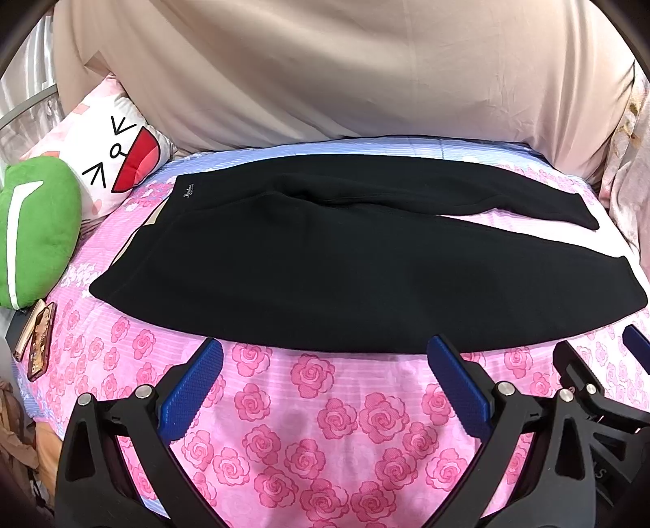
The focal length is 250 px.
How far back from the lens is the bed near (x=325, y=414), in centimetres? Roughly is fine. 17
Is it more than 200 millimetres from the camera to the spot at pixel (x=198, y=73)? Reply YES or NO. YES
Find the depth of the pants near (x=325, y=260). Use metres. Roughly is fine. 0.26
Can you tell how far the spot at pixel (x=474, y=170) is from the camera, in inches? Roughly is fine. 15
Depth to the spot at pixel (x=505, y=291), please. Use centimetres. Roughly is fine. 22
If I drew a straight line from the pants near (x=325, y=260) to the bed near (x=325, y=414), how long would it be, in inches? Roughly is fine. 6
